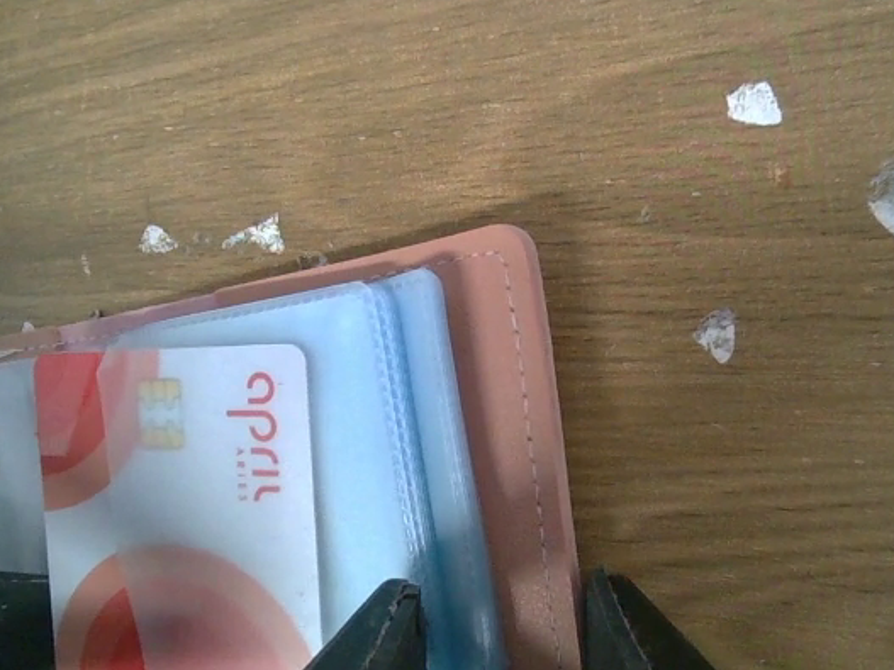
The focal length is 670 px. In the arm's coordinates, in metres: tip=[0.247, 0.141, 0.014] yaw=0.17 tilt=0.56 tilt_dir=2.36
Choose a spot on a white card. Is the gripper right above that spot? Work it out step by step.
White card: at (182, 489)
Going straight down, the gripper lands at: (508, 615)
Offset right in the image ≈ -0.050 m
Offset up in the image ≈ 0.018 m
Image right, in the arm's axes = (cos(yaw), sin(yaw)) = (cos(0.17), sin(0.17)) = (0.986, 0.169)
Image up, in the arm's axes = (-sin(yaw), cos(yaw)) = (-0.169, 0.986)
Move = offset right × image right + offset up × image up = -0.050 × (0.986, 0.169) + 0.018 × (-0.169, 0.986) = (-0.052, 0.009) m
New position = tip + move = (0.247, 0.141) + (-0.052, 0.009) = (0.195, 0.150) m
Distance to move = √((-0.052)² + 0.009²) = 0.053 m
Lined up (within 0.02 m)? 0.053 ≥ 0.02, so no
